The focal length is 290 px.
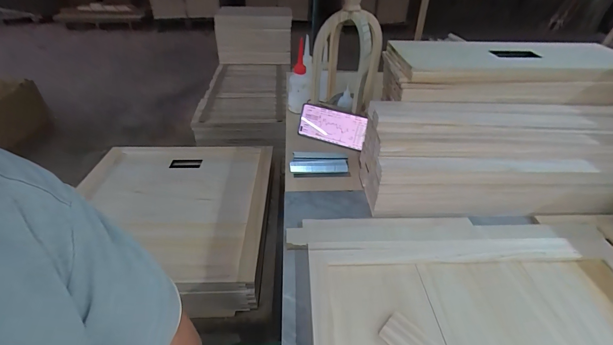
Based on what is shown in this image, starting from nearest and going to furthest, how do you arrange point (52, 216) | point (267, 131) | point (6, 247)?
point (6, 247) < point (52, 216) < point (267, 131)

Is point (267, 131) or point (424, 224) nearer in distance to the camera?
point (424, 224)

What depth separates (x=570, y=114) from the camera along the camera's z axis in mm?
491

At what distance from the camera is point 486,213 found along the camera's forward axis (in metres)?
0.487

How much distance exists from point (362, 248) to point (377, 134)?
0.615 feet

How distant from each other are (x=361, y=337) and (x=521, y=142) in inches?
15.46

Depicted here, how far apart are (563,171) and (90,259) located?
0.607 metres

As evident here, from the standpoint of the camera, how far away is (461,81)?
0.496 m

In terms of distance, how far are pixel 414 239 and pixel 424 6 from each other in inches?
52.48

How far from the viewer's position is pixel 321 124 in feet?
2.187

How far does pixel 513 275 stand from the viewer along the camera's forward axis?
1.297 ft

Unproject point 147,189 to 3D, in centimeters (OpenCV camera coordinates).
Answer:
(-41.9, 4.5, 76.1)

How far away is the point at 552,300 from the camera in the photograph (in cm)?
36.7

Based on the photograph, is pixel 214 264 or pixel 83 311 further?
pixel 214 264

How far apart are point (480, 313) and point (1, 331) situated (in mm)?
432

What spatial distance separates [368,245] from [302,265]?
0.337ft

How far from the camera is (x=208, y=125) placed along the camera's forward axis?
129.0cm

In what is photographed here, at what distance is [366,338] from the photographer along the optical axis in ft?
1.083

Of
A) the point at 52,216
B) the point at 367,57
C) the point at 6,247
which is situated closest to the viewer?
the point at 6,247

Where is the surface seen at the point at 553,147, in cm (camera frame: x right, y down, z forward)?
(39.3, -3.9, 46.0)

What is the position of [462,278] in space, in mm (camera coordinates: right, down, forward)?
(211, 143, 391)

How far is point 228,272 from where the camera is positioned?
0.570m

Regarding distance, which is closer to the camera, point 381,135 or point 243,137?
point 381,135
